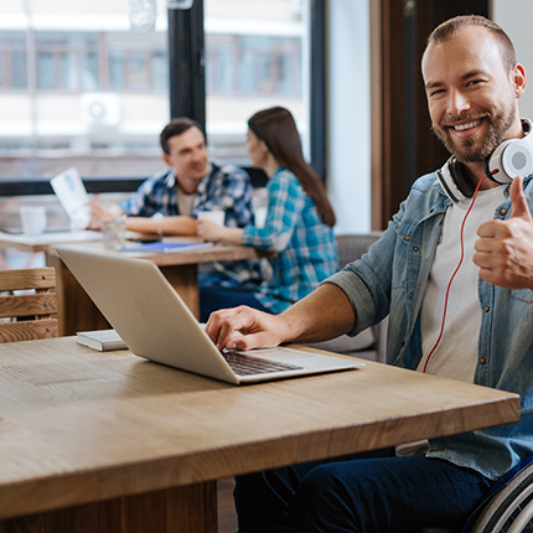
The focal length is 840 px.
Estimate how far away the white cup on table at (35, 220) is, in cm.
348.4
